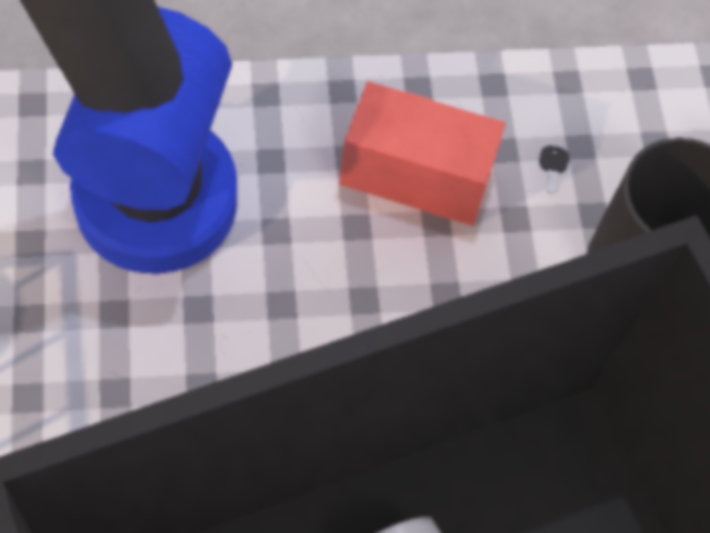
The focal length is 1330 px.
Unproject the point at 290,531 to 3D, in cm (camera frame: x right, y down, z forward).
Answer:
(-4.1, 17.0, 85.3)

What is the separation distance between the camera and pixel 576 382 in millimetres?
883

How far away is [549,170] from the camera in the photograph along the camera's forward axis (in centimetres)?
98.5

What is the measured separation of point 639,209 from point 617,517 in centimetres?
22.5

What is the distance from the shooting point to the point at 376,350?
67.7cm

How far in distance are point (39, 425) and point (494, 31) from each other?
1195mm

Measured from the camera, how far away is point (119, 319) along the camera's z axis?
2.991ft

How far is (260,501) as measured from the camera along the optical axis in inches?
33.01

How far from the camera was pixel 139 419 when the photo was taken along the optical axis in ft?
2.14

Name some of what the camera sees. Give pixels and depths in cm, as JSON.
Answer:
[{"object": "box", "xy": [419, 152], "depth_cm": 91.5}]

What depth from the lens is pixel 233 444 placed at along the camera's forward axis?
71.8 centimetres

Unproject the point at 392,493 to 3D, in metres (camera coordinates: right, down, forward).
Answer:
(0.024, 0.147, 0.869)

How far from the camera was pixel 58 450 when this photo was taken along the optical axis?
0.64 meters
